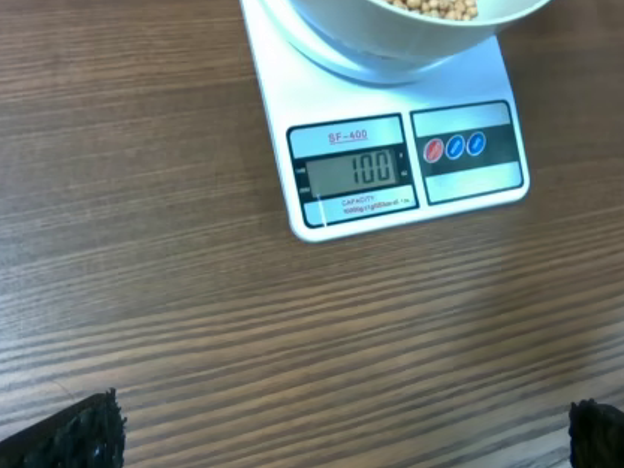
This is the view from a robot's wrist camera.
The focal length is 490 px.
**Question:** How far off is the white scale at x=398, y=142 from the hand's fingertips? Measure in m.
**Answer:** 0.206 m in a straight line.

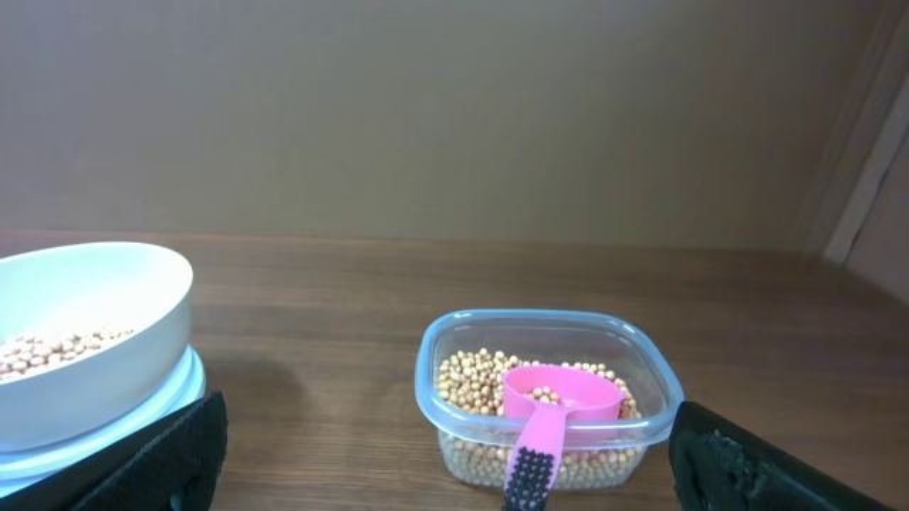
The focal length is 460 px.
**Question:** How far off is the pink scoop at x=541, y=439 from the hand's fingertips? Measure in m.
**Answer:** 0.146 m in a straight line.

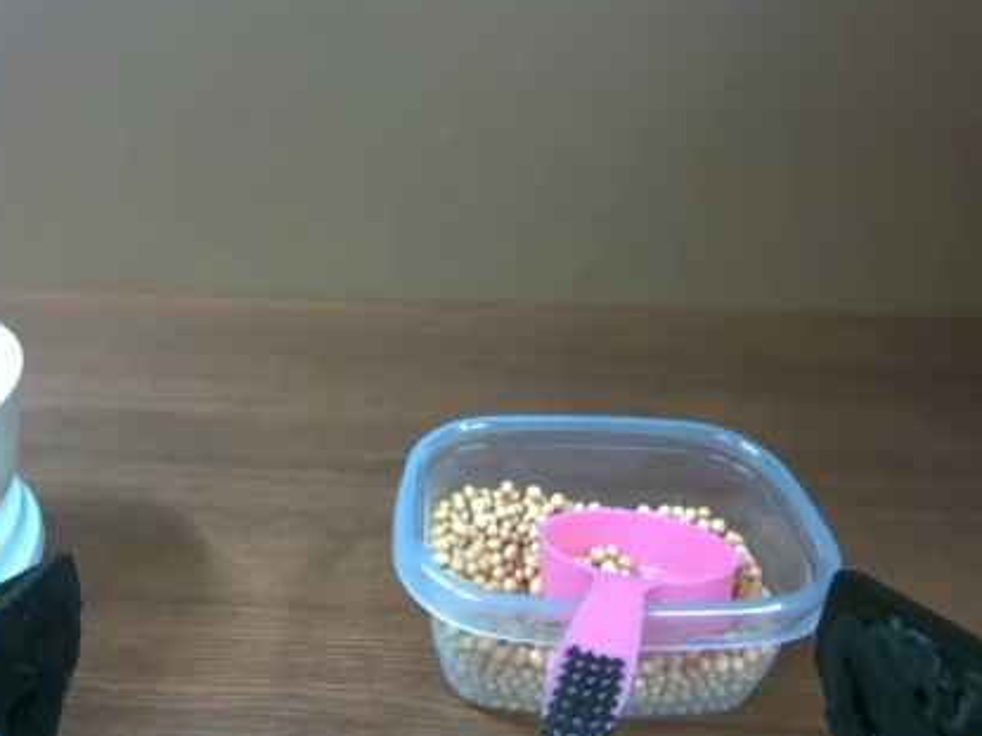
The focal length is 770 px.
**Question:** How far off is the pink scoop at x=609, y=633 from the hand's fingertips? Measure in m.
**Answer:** 0.147 m in a straight line.

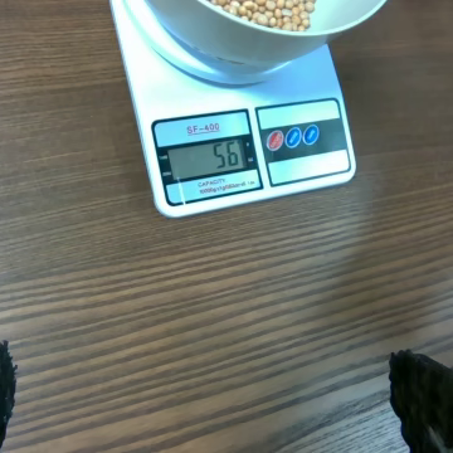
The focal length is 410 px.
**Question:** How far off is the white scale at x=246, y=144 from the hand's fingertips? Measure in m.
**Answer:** 0.203 m in a straight line.

